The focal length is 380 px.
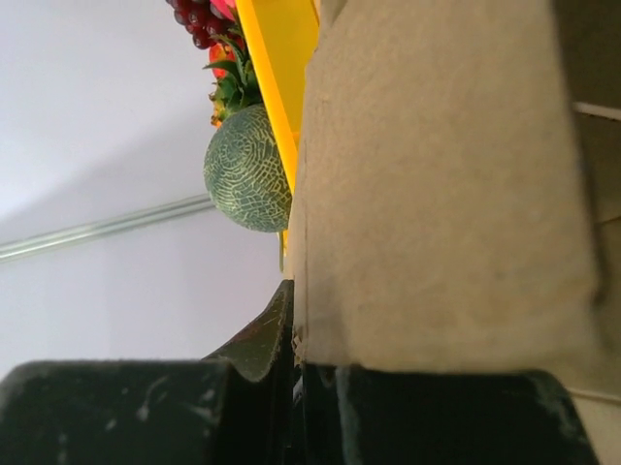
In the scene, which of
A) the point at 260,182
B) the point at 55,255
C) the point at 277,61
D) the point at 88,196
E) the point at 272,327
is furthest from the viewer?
the point at 55,255

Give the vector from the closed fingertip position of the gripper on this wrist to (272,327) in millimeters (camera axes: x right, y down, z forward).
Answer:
(-6, 3, -54)

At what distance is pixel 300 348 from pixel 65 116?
729 mm

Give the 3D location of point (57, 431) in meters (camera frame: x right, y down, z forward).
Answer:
(-0.020, 0.016, 0.030)

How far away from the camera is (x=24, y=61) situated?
541mm

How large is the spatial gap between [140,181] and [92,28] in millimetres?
365

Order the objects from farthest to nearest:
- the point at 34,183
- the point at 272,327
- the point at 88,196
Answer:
the point at 88,196 → the point at 34,183 → the point at 272,327

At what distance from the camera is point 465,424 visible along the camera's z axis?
3.1cm

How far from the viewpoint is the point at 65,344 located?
2.695 ft

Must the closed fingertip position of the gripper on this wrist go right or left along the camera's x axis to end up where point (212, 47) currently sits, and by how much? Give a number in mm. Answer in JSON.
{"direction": "left", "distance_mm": 116}

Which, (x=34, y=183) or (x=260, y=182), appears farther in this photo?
(x=34, y=183)

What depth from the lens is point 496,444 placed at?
30mm

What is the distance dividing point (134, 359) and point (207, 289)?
0.21 meters

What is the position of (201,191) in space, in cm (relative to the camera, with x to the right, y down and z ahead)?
(-26.9, -11.0, 93.9)

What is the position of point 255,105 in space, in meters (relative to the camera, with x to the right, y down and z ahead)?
(-0.049, -0.116, 0.338)

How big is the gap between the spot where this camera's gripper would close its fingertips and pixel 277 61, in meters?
0.20

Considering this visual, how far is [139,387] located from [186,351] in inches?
34.09

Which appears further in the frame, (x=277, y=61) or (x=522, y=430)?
(x=277, y=61)

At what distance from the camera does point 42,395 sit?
3.2 cm

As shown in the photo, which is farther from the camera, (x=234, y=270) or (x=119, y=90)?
(x=234, y=270)

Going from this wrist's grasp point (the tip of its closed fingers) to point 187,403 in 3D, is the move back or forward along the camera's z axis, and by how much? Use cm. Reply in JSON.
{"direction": "back", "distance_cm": 11.8}

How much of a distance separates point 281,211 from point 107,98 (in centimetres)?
48.7

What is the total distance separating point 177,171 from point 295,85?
0.63 metres

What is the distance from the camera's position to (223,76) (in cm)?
40.3

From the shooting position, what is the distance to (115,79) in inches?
23.90

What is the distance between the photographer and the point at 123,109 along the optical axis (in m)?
0.66

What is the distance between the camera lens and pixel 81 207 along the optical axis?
33.85 inches
